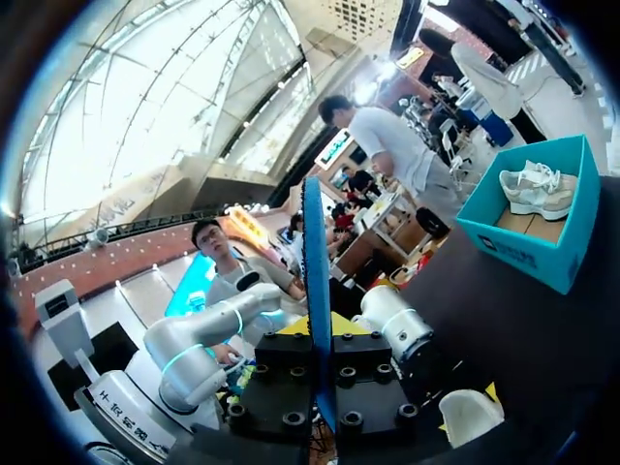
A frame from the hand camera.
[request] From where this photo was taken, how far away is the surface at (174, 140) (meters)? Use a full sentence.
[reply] Seen from the camera, the surface at (174, 140) lies at a depth of 3.20 m.
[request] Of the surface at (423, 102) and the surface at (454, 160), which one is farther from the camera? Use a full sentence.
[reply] Of the surface at (454, 160) and the surface at (423, 102), the more distant from the viewpoint is the surface at (423, 102).
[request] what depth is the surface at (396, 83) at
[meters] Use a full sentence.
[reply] From where the picture was taken, the surface at (396, 83) is about 4.35 m away.
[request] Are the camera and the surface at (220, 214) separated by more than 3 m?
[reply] Yes
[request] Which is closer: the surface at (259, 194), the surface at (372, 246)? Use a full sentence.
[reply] Checking the surface at (259, 194) against the surface at (372, 246), the one with less depth is the surface at (372, 246).
